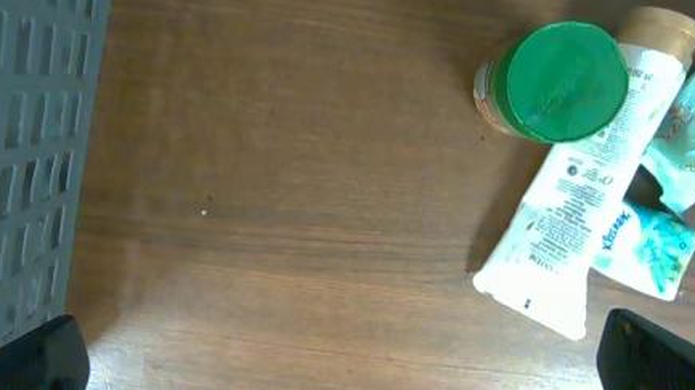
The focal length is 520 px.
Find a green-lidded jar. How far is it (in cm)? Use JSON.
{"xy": [549, 90], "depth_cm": 27.8}
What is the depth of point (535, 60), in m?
0.28
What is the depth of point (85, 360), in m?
0.10
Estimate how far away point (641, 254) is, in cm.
33.7
